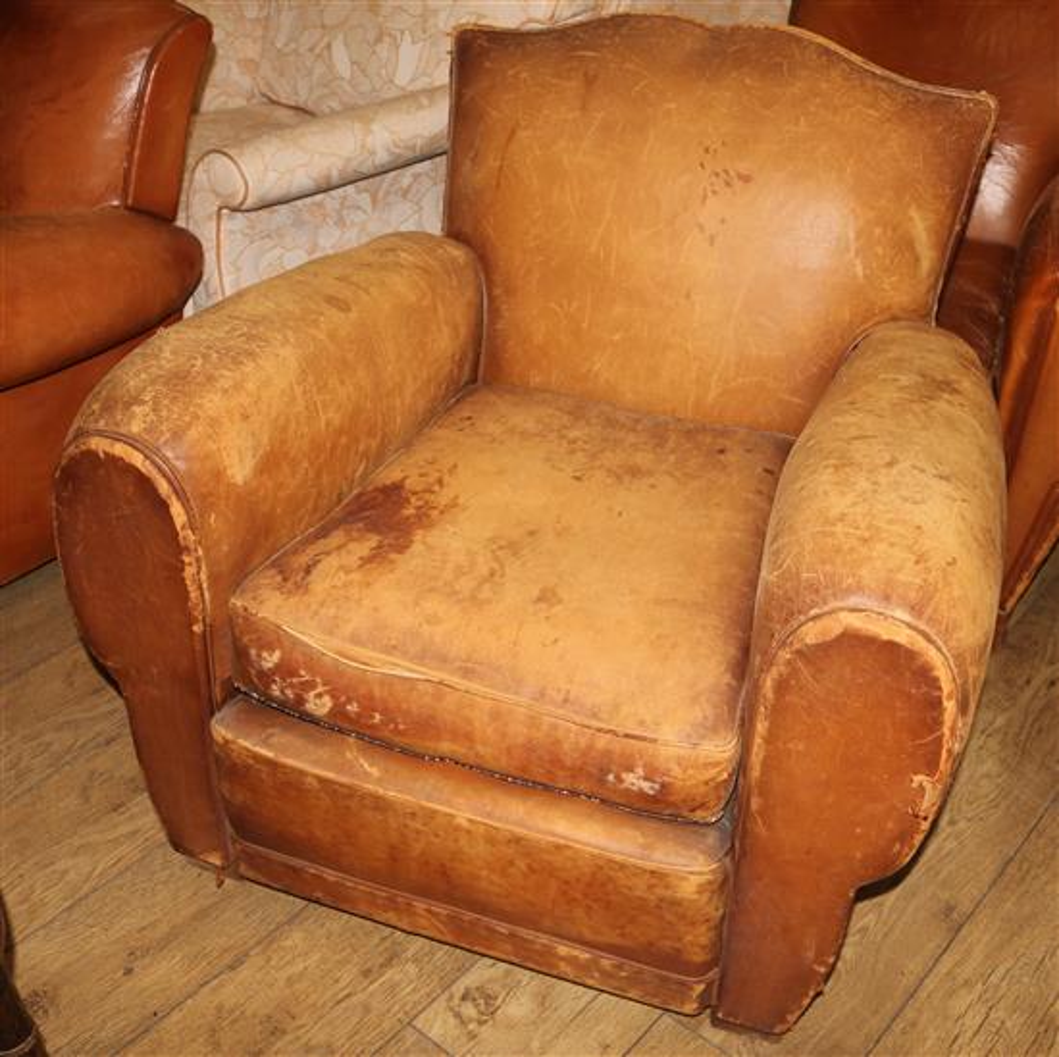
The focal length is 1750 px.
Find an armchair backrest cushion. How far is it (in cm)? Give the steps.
Location: (699, 208)
Edge pixels: (449, 205), (961, 212)
Size in pixels = √((961 − 449)² + (212 − 205)²) = 512 px
Real size ≈ 56.2 cm
Distance from the camera = focal length × real size ÷ size in pixels = 1750 × 56.2 ÷ 512 = 192.1 cm
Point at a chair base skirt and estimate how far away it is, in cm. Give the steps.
Location: (476, 857)
Edge pixels: (218, 773), (719, 938)
Size in pixels = √((719 − 218)² + (938 − 773)²) = 527 px
Real size ≈ 50.3 cm
Distance from the camera = focal length × real size ÷ size in pixels = 1750 × 50.3 ÷ 527 = 167.0 cm
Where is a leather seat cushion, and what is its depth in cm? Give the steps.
Location: (532, 599)
Edge pixels: (235, 622), (755, 580)
Size in pixels = √((755 − 235)² + (622 − 580)²) = 522 px
Real size ≈ 49.3 cm
Distance from the camera = focal length × real size ÷ size in pixels = 1750 × 49.3 ÷ 522 = 165.3 cm
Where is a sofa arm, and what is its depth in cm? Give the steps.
Location: (863, 653)
Edge pixels: (771, 1029), (932, 330)
Size in pixels = √((932 − 771)² + (1029 − 330)²) = 717 px
Real size ≈ 61.3 cm
Distance from the camera = focal length × real size ÷ size in pixels = 1750 × 61.3 ÷ 717 = 149.6 cm
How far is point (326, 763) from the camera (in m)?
1.673
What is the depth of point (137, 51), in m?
2.048
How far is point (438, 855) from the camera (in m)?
1.670
